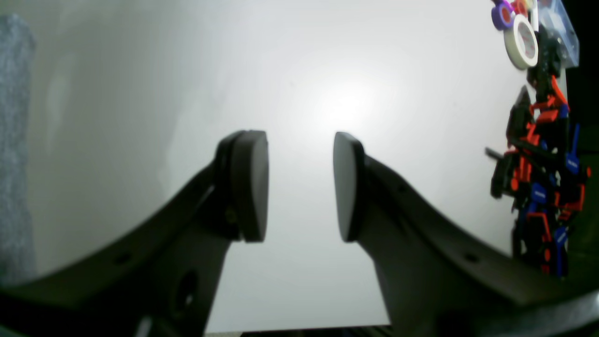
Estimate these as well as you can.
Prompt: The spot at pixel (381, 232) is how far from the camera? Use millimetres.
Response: 81

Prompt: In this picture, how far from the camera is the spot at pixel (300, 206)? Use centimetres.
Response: 29.6

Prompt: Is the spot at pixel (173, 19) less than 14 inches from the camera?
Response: Yes

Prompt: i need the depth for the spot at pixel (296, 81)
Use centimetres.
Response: 30.2

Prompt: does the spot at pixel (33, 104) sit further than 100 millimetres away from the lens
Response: Yes

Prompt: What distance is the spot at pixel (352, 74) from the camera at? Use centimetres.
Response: 34.5

